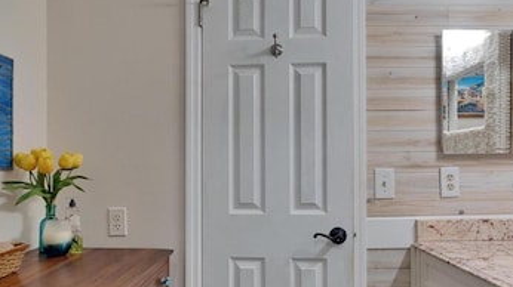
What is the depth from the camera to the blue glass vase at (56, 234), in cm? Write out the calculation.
Edge pixels: (54, 204), (52, 258)
Physical size across the view ≈ 18.7 cm
Size in the image = √((54 - 52)² + (258 - 204)²) = 54 px
Focal length ≈ 410 px
Depth = focal length · physical size / size in the image = 410 · 18.7 / 54 = 142.0 cm
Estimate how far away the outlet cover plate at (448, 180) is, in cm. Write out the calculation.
Edge pixels: (450, 166), (450, 197)
Physical size across the view ≈ 13.8 cm
Size in the image = 197 - 166 = 31 px
Depth = focal length · physical size / size in the image = 410 · 13.8 / 31 = 182.5 cm
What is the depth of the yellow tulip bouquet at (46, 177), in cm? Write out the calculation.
Edge pixels: (4, 180), (89, 180)
Physical size across the view ≈ 29.9 cm
Size in the image = 89 - 4 = 85 px
Depth = focal length · physical size / size in the image = 410 · 29.9 / 85 = 144.2 cm
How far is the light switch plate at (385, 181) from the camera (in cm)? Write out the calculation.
Edge pixels: (384, 168), (384, 199)
Physical size across the view ≈ 13.7 cm
Size in the image = 199 - 168 = 31 px
Depth = focal length · physical size / size in the image = 410 · 13.7 / 31 = 181.2 cm
